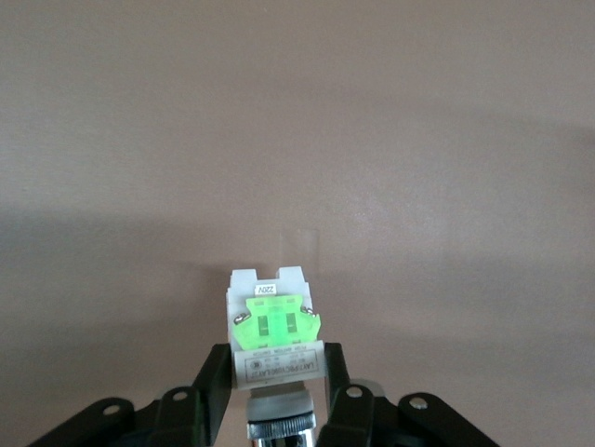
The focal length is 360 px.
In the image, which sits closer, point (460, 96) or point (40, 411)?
point (40, 411)

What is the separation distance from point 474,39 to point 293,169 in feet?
0.484

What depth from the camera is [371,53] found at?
0.726 ft

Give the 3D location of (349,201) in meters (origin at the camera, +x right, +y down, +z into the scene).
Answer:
(0.030, -0.016, 0.220)

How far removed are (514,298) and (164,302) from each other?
223 millimetres

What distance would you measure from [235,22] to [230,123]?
0.059m

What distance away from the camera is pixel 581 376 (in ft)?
0.813

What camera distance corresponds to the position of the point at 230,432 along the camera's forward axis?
0.692 feet

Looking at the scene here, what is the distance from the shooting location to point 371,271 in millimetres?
223

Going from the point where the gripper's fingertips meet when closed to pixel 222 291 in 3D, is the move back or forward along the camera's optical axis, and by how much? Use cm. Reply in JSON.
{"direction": "forward", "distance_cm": 4.5}

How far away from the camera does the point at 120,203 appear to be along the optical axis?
200mm

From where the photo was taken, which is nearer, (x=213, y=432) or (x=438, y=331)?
(x=213, y=432)

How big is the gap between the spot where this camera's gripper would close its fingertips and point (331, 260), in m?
0.075

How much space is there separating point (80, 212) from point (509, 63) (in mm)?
281

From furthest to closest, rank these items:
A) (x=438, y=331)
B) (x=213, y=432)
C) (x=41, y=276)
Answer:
(x=438, y=331)
(x=41, y=276)
(x=213, y=432)

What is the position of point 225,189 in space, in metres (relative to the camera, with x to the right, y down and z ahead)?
(-0.043, -0.022, 0.209)

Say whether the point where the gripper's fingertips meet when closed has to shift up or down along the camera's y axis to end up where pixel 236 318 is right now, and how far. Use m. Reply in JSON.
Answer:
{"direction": "up", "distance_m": 0.024}

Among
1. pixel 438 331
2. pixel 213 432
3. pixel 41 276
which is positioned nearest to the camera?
pixel 213 432

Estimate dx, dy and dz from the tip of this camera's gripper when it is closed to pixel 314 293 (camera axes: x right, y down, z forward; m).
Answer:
(0.019, -0.022, 0.054)

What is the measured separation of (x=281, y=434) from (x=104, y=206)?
0.149 m

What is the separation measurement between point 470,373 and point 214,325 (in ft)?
0.553

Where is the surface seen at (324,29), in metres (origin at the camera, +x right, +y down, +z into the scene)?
(0.015, -0.120, 0.216)

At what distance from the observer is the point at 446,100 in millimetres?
229

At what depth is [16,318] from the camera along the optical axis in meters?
0.192

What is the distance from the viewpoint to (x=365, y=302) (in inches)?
8.77

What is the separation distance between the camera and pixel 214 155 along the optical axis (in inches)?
8.16

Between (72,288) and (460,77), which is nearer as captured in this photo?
(72,288)
